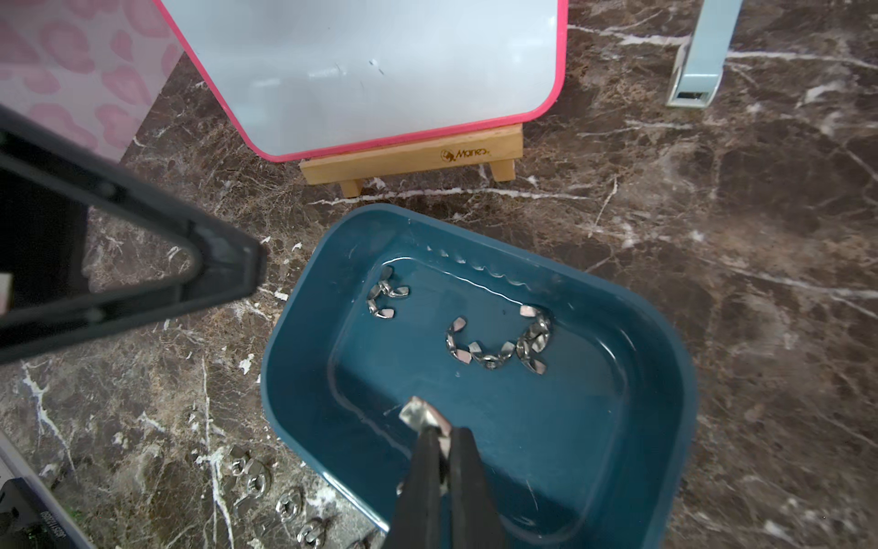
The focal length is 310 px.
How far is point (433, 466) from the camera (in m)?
0.079
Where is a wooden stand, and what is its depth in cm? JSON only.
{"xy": [495, 145], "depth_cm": 22.5}
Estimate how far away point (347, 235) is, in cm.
24.3
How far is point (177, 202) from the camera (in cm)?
7.4
